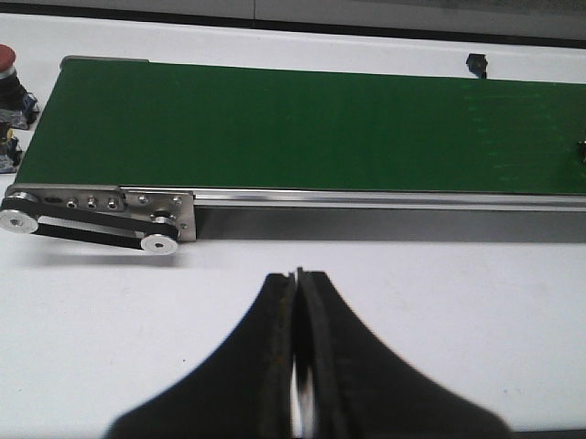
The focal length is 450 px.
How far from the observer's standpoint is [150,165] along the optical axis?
13.75 inches

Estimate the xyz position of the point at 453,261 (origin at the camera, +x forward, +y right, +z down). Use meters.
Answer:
(0.407, 0.144, 0.056)

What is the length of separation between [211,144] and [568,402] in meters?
0.340

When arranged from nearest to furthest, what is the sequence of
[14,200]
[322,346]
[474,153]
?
[322,346]
[14,200]
[474,153]

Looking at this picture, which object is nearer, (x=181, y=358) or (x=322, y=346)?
(x=322, y=346)

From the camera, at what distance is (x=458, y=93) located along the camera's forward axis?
1.452 feet

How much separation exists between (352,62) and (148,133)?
30.8 centimetres

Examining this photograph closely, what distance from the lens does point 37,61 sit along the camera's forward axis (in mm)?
517

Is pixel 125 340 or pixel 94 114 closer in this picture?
pixel 125 340

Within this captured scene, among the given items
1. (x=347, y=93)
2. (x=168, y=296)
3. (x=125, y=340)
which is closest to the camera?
(x=125, y=340)

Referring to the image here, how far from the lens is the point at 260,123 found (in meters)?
0.391

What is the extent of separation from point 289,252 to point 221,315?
0.267 ft

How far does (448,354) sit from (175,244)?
22.9cm

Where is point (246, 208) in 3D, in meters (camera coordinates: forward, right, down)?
(0.359, -0.038, 0.007)

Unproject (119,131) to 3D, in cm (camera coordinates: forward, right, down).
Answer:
(36.9, -14.2, -5.6)

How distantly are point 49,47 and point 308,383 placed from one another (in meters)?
0.575

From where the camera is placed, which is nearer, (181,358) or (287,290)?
(287,290)

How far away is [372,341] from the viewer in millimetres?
81

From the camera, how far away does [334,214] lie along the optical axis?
1.398 ft

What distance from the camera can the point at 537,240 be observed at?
0.431 meters

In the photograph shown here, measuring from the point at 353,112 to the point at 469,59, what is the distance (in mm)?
265

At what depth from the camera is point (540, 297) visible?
39.2 cm

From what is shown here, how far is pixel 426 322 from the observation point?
14.45 inches
